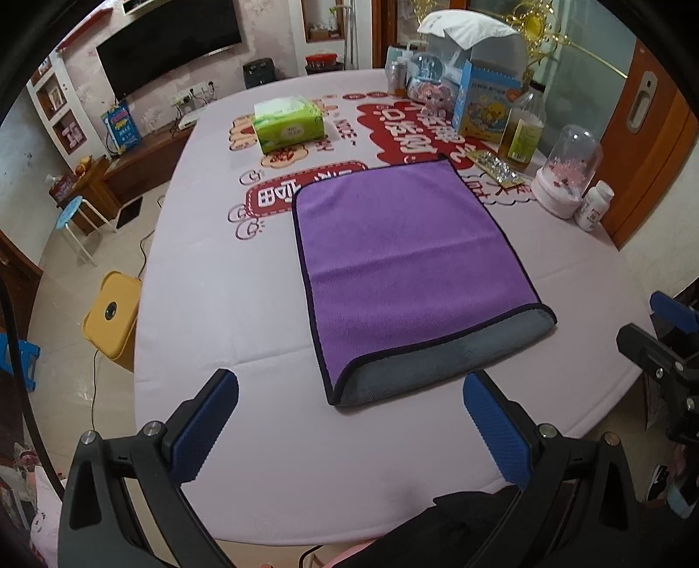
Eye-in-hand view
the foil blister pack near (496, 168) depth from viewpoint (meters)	0.41
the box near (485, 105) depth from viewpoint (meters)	0.40
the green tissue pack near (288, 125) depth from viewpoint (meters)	0.43
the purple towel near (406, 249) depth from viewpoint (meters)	0.33
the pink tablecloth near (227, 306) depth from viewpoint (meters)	0.31
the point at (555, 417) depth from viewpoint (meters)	0.23
